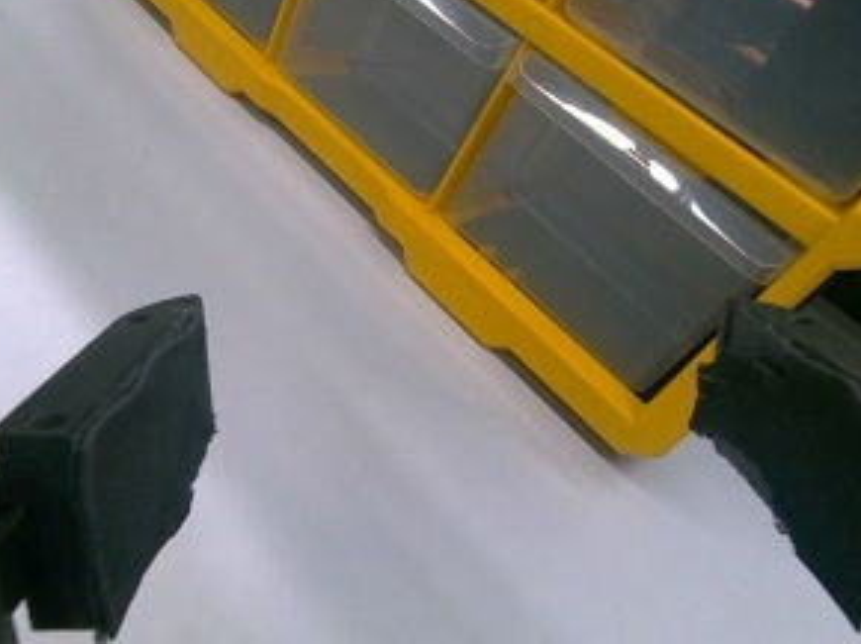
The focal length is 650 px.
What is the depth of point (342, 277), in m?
0.27
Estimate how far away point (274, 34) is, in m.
0.31
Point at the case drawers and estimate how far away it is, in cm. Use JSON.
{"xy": [607, 215], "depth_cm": 23.7}
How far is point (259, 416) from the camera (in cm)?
19.8
